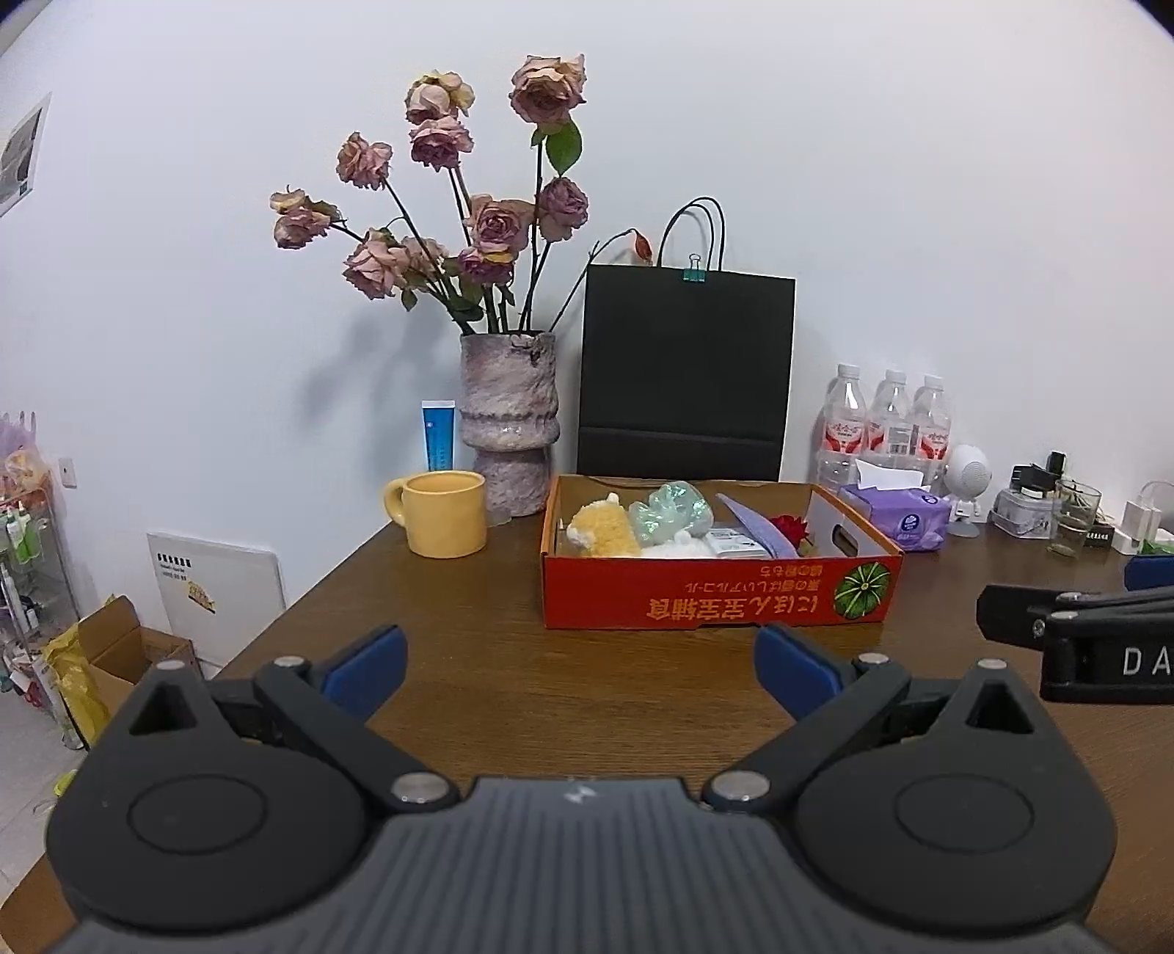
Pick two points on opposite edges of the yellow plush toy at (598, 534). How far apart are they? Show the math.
Real span ~ 5.4 cm
Edges: (573, 546), (630, 521)
Span in the image = sqrt((630 - 573)**2 + (546 - 521)**2) = 62 px
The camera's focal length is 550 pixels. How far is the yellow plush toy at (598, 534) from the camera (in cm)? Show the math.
Depth = focal length * real span / span in the image = 550 * 5.4 / 62 = 47.9 cm
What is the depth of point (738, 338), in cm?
61.0
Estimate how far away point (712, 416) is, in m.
0.640
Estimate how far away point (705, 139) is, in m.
0.644
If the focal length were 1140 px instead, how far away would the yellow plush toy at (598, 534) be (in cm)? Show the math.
Depth = focal length * real span / span in the image = 1140 * 5.4 / 62 = 99.3 cm
